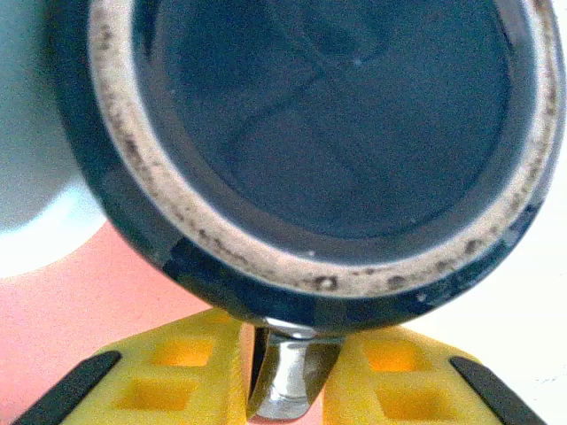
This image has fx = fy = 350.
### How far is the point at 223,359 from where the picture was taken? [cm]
6.4 centimetres

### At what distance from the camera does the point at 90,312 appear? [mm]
114 millimetres

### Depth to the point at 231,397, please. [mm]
62 millimetres

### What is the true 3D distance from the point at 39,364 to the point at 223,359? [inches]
3.2 inches

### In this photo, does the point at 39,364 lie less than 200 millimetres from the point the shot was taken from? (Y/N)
Y

